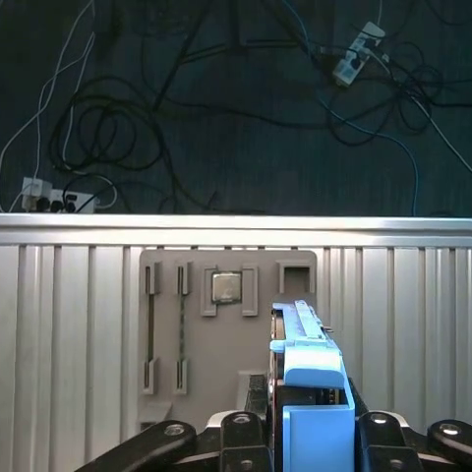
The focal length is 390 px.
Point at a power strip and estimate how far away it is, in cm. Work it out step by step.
Position in the image: (348, 68)
Opposite edges: (338, 82), (377, 27)
Apparent size = √((377 − 338)² + (82 − 27)²) = 67 px
Real size ≈ 24.4 cm
Depth = focal length × real size ÷ apparent size = 390 × 24.4 ÷ 67 = 142.0 cm
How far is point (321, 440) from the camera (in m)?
0.11
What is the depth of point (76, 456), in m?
0.45
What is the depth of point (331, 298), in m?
0.47
